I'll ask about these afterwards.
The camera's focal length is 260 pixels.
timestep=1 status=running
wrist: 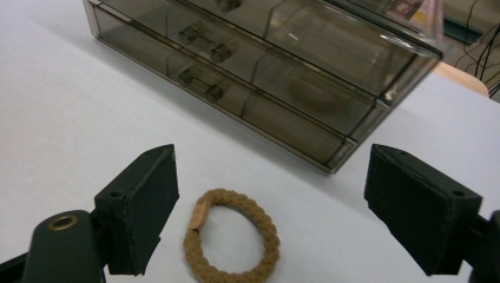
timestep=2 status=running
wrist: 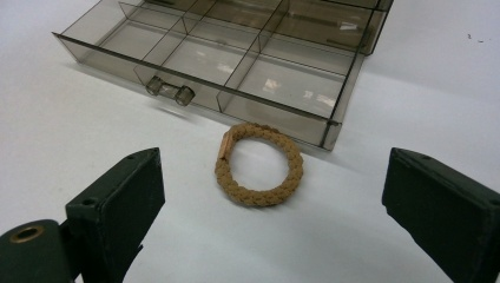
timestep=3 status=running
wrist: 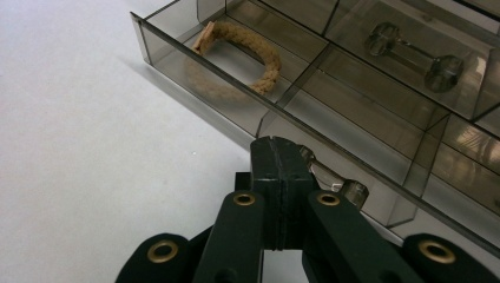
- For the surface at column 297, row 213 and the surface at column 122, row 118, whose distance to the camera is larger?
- The surface at column 122, row 118
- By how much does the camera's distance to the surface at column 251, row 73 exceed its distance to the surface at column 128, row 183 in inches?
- 1.6 inches
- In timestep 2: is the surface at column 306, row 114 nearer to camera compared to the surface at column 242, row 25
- Yes
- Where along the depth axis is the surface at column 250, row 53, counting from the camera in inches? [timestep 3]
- 6.3 inches
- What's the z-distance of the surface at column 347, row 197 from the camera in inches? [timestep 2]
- 5.7 inches
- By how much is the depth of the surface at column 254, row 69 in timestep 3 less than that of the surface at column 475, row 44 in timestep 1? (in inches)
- 36.0 inches
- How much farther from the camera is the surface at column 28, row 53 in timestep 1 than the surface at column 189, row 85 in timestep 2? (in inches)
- 1.1 inches
